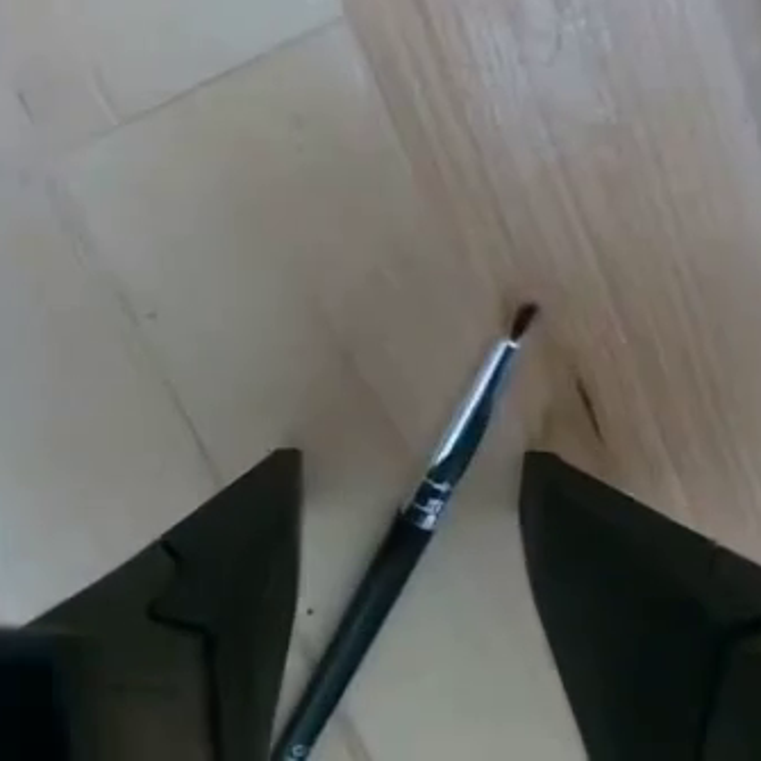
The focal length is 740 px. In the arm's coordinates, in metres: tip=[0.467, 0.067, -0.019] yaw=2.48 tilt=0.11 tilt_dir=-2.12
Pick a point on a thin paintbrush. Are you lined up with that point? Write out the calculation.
Thin paintbrush: at (421, 512)
Spot straight below the gripper: (416, 481)
Gap right in the picture ≈ 0.000 m
Gap up in the picture ≈ 0.000 m
Picture right, in the arm's axes = (cos(yaw), sin(yaw)) = (cos(2.48), sin(2.48)) = (-0.789, 0.614)
Picture up, in the arm's axes = (-sin(yaw), cos(yaw)) = (-0.614, -0.789)
Move = gap right × picture right + gap up × picture up = 0.000 × (-0.789, 0.614) + 0.000 × (-0.614, -0.789) = (0.000, 0.000) m
New position = tip + move = (0.467, 0.067) + (0.000, 0.000) = (0.467, 0.067) m
Length of the move = √(0.000² + 0.000²) = 0.000 m
Lined up (within 0.02 m)? 0.000 < 0.02, so yes
